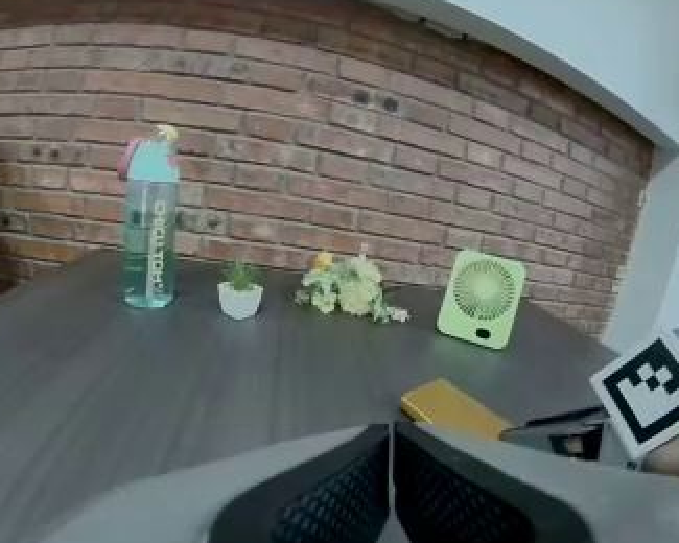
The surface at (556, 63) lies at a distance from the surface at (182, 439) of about 104.0 centimetres.
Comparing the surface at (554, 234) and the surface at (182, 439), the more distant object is the surface at (554, 234).
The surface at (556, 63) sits 60.5 centimetres from the camera.
